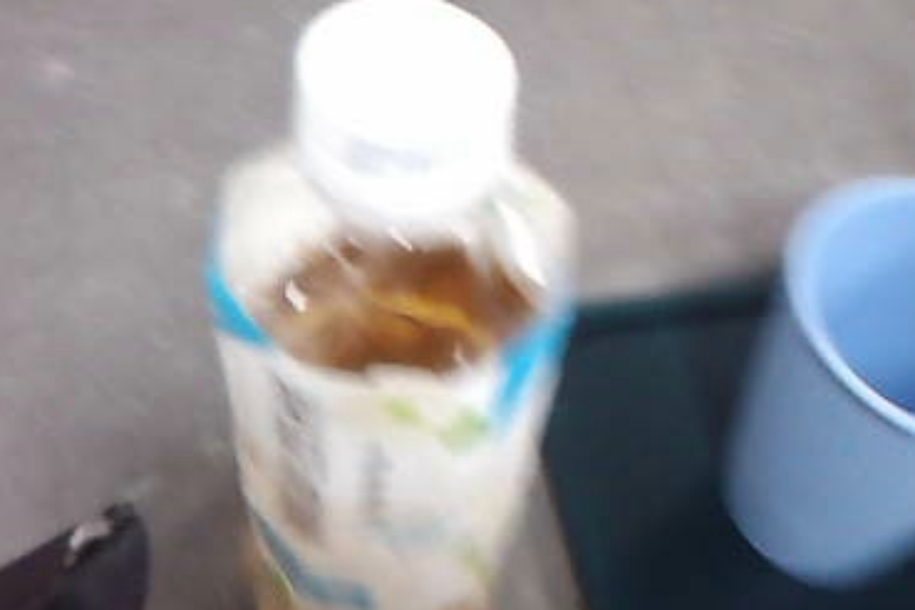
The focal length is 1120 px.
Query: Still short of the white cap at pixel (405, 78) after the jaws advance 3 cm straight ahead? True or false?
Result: True.
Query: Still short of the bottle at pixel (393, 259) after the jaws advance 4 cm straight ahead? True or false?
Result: True.
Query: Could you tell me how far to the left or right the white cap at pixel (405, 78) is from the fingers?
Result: 0.024 m to the left or so.
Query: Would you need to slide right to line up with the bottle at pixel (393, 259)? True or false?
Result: False.
